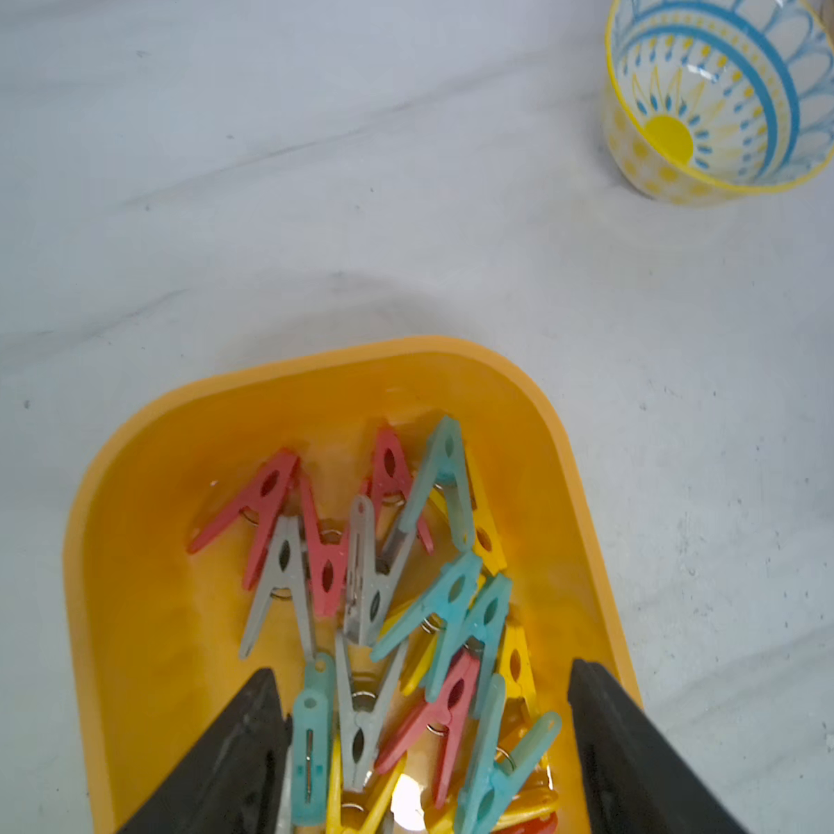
(1) The red peg @ (260, 496) - right of the hand or not?
(A) Yes
(B) No
Solution: (B)
(2) The teal-blue clothespin @ (492, 786): how do the jaws need to move on all three axes to get there?
(A) 3.1 cm left, then 11.3 cm up, then 3.9 cm forward
(B) 3.1 cm right, then 11.3 cm up, then 3.9 cm forward
(C) 3.1 cm right, then 11.3 cm down, then 3.9 cm forward
(D) 3.1 cm left, then 11.3 cm down, then 3.9 cm forward
Solution: (C)
(3) How far should you strafe to line up with the grey peg @ (283, 566)?
(A) 5.1 cm right
(B) 5.1 cm left
Solution: (B)
(4) How far in the gripper's pointing direction does the red peg @ (260, 496) lie beyond the fingertips?
(A) 15.1 cm
(B) 5.6 cm
(C) 9.2 cm
Solution: (C)
